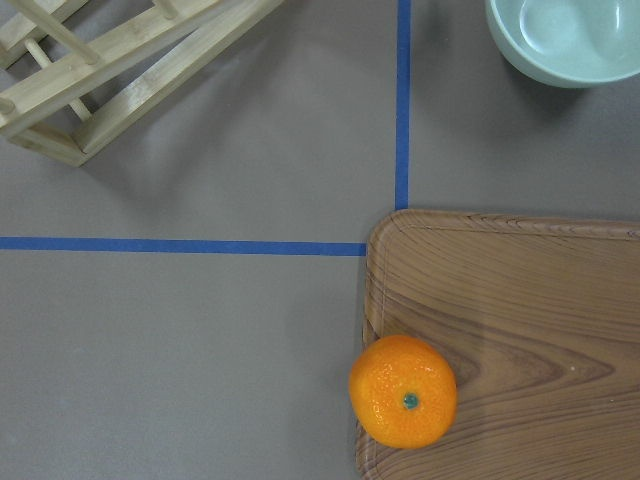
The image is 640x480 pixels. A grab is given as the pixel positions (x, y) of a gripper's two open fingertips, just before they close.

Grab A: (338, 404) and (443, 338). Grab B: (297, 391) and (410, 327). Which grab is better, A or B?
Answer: A

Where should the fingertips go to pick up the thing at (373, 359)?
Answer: [[340, 412], [460, 358]]

